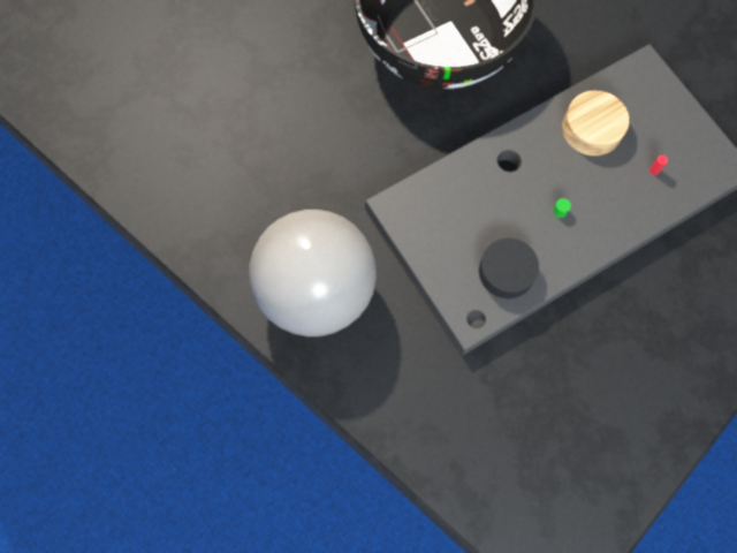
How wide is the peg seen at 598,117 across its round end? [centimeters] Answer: 3.5
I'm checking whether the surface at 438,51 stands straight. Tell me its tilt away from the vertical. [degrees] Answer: 90
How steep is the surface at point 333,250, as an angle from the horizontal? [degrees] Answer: 22
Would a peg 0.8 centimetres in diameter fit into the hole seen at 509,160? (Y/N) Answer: Y
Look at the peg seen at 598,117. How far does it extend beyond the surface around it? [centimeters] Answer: 1.3
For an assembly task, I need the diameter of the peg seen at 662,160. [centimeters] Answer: 0.6
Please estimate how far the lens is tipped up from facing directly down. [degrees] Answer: 19
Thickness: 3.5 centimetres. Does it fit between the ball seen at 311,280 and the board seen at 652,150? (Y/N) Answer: N
